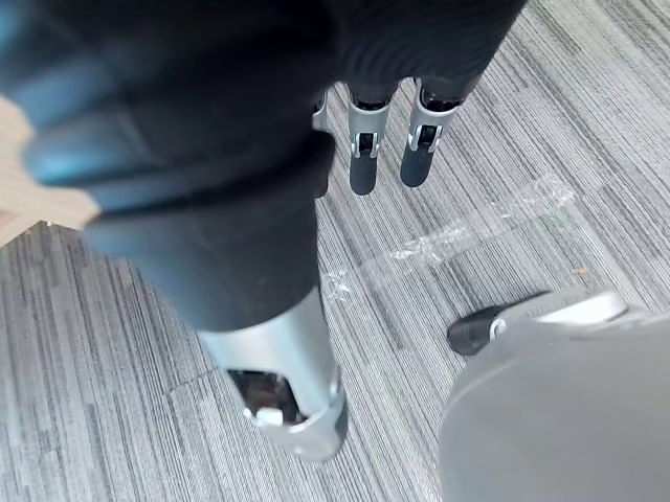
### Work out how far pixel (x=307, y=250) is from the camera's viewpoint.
Estimated at 2.3 inches.

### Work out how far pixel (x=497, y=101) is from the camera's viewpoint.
Estimated at 23.3 inches.

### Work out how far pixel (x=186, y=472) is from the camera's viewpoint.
Estimated at 26.2 inches.

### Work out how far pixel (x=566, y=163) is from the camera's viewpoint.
Estimated at 21.2 inches.

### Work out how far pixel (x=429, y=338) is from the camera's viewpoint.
Estimated at 22.2 inches.

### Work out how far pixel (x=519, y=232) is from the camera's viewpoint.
Estimated at 21.4 inches.

